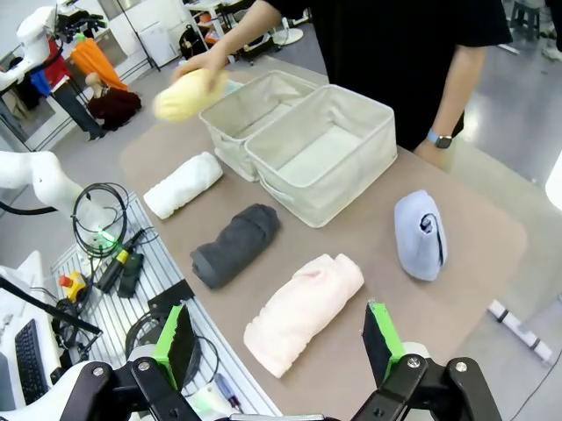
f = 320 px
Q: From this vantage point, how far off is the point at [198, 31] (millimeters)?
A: 3215 millimeters
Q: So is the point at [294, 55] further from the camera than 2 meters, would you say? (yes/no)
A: Yes
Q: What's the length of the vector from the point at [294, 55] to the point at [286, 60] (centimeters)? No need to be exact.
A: 10 centimeters
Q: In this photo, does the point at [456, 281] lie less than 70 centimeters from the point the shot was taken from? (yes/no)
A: Yes
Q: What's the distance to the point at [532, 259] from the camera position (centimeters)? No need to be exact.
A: 129 centimeters
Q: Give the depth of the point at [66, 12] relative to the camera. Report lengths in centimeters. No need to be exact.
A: 66 centimeters
